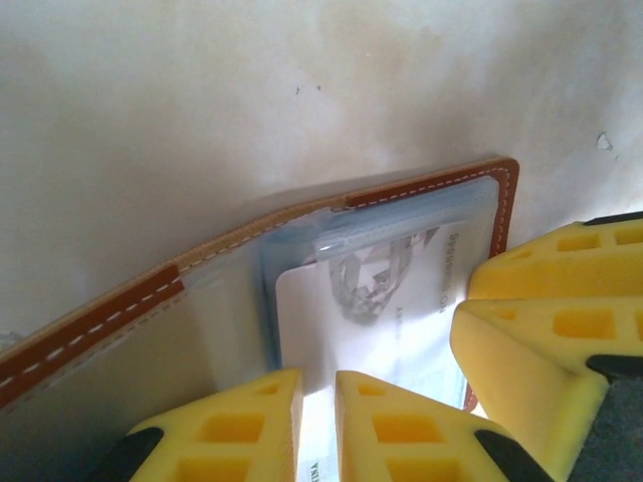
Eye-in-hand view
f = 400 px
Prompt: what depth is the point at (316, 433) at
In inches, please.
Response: 4.0 inches

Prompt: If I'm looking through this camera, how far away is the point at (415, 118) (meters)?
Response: 0.094 meters

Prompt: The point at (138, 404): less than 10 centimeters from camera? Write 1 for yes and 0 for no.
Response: 1

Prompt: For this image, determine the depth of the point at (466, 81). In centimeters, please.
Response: 9.7 centimeters

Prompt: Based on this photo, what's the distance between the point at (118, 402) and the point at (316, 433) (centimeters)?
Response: 5.1 centimeters

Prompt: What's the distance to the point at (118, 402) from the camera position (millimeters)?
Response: 75 millimeters

